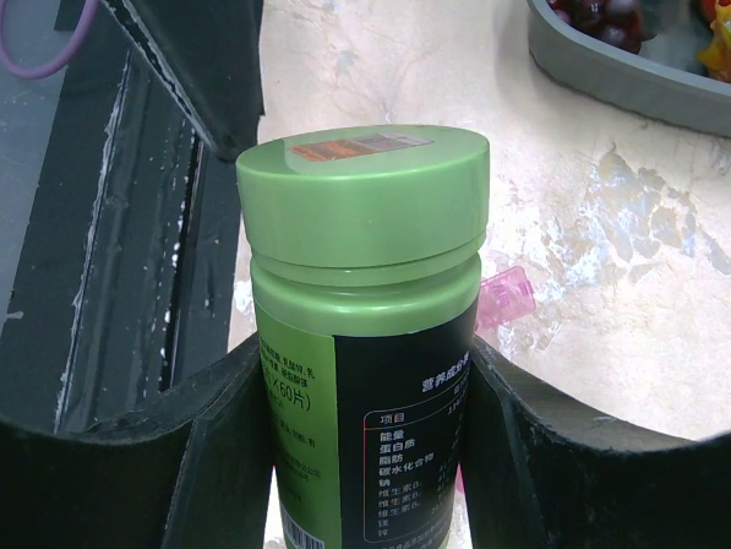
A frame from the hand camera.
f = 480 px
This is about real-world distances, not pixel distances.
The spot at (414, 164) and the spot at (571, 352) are 10.5 in apart.
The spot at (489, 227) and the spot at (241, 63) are 9.6 in apart.
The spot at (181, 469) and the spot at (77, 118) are 15.2 in apart.
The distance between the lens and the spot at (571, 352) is 12.0 in.
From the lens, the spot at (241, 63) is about 4.7 in away.
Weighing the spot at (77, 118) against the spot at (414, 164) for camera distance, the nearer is the spot at (414, 164).
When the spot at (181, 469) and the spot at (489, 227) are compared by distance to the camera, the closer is the spot at (181, 469).
